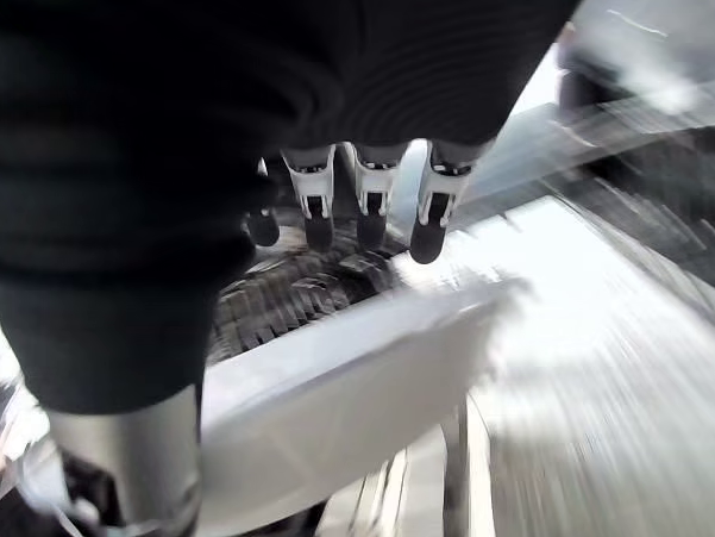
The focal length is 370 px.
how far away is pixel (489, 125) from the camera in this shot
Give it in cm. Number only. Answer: 9.6
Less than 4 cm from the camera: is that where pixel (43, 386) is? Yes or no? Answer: no
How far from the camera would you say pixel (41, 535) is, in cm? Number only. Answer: 11.3
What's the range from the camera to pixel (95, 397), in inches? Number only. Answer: 2.3
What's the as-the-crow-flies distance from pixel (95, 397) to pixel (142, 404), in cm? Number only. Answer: 0.7
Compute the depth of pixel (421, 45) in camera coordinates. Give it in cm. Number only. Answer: 6.6
